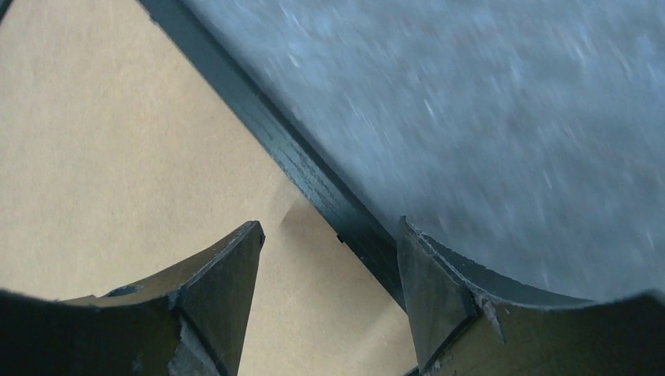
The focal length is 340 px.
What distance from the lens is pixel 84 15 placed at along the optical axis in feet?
0.663

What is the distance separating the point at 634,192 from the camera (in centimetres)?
13.3

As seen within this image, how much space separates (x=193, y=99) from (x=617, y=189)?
0.204 metres

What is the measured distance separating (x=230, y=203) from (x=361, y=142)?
0.079m

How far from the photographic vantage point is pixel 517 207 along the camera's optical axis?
0.145 metres

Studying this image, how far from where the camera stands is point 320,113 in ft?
0.546

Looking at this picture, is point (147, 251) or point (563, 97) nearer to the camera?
point (563, 97)

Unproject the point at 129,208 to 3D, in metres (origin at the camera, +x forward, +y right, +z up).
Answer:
(0.204, -0.122, -0.012)

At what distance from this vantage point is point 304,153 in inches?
6.66

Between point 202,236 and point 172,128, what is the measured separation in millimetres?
64

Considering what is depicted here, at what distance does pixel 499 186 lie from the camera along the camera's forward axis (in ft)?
0.481

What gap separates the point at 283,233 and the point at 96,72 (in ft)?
0.498

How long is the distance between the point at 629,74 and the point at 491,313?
13.0 centimetres

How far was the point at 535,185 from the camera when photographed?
0.143m

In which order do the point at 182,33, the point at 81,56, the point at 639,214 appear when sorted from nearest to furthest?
1. the point at 639,214
2. the point at 182,33
3. the point at 81,56

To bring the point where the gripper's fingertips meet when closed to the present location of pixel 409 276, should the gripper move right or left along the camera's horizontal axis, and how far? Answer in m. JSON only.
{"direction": "right", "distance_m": 0.030}

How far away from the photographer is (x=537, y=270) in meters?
0.145

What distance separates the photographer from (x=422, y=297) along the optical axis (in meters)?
0.106

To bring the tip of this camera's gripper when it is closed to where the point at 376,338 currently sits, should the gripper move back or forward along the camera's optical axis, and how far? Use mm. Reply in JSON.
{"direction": "forward", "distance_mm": 19}

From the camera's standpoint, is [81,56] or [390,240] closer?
[390,240]

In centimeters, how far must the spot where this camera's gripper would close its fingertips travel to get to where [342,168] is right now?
3.2

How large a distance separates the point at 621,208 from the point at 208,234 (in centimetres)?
19.5

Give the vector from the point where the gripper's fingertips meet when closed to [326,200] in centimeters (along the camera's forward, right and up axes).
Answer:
(1.9, 0.0, 1.1)

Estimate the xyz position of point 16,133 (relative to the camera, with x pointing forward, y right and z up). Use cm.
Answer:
(22.6, -21.1, 3.8)

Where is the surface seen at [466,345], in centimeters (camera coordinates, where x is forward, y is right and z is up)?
(7.2, 2.9, -3.3)

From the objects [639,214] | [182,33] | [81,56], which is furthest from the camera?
[81,56]

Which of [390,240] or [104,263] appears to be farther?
[104,263]
